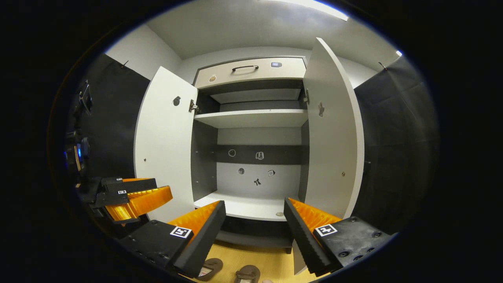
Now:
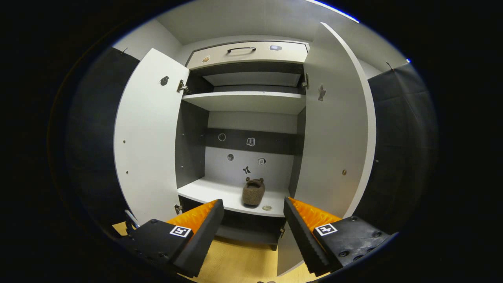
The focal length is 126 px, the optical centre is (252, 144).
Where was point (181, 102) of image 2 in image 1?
[193, 121]
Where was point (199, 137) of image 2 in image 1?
[210, 154]
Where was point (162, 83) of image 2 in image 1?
[174, 103]
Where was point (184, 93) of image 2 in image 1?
[195, 113]
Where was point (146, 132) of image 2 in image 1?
[164, 149]
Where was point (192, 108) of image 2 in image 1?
[203, 127]
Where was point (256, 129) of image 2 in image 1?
[264, 143]
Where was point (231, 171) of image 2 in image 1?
[243, 184]
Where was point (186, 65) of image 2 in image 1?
[194, 84]
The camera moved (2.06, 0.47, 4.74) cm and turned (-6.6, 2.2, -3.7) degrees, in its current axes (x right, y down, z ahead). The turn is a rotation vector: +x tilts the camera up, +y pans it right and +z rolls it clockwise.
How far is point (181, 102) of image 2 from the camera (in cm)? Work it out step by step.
In image 1: (193, 121)
Lens distortion: too large to triangulate
Depth by eye ~ 43.9 cm
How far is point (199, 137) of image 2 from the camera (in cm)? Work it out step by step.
In image 1: (210, 154)
Lens distortion: small
Corrected for the turn = (210, 154) rotated by (6.6, -2.2, 3.7) degrees = (205, 137)
Shift in x = 205 - 199 = 6 px, too small to triangulate
Depth by eye ~ 63.0 cm
